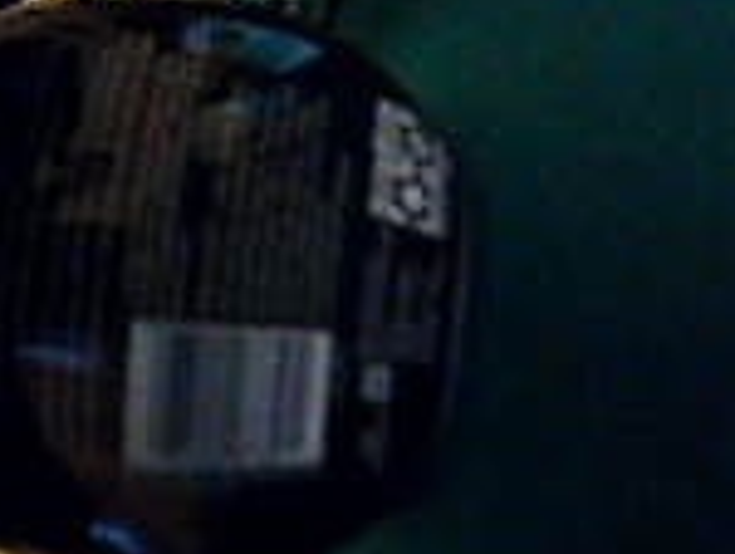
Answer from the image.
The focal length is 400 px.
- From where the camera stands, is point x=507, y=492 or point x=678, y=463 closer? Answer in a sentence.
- In this photo, of point x=507, y=492 and point x=678, y=463, the one closer to the camera is point x=678, y=463.
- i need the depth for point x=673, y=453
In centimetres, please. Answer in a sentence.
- The distance from the camera to point x=673, y=453 comes out to 5.0 centimetres.
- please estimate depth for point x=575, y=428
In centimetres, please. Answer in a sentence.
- The depth of point x=575, y=428 is 6.5 centimetres.
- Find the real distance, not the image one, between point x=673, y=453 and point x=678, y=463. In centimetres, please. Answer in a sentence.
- The estimated distance from point x=678, y=463 to point x=673, y=453 is 0.2 centimetres.
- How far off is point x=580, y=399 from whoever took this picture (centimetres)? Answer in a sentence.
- Point x=580, y=399 has a depth from the camera of 6.6 centimetres.
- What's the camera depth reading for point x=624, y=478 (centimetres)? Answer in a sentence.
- The estimated depth of point x=624, y=478 from the camera is 5.6 centimetres.
